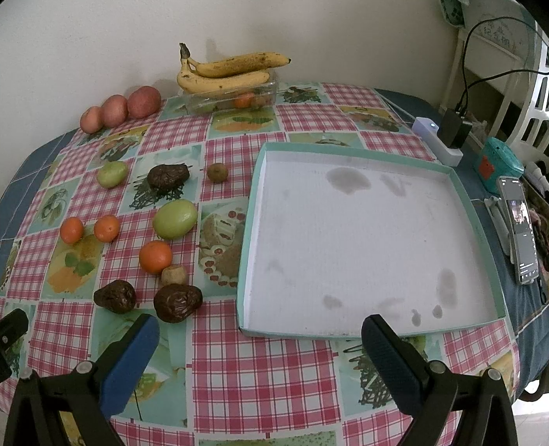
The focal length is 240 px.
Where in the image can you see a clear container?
(229, 97)

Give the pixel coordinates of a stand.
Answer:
(500, 225)

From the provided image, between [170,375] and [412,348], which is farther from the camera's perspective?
[170,375]

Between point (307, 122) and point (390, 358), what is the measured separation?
1.245ft

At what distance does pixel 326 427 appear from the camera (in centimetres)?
14.1

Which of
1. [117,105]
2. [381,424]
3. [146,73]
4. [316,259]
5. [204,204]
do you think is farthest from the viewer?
[146,73]

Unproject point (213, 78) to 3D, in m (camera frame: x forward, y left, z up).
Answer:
(0.397, 0.112, 0.285)

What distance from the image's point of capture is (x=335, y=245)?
9.67 inches

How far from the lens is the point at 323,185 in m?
0.30

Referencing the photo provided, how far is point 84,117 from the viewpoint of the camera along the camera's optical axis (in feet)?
1.34

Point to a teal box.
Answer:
(498, 163)

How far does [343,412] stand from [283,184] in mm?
259

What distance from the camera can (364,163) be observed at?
0.31 m

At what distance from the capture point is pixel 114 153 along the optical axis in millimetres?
363

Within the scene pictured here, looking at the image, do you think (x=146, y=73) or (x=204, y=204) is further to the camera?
(x=146, y=73)

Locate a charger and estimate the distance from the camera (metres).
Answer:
(447, 136), 0.324 metres

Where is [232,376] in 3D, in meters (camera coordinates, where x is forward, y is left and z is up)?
(0.170, 0.035, -0.129)

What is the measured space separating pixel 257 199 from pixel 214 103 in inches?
9.49

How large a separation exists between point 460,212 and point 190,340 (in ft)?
1.24

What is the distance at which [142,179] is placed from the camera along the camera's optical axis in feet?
1.05

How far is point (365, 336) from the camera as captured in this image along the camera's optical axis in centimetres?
9.4
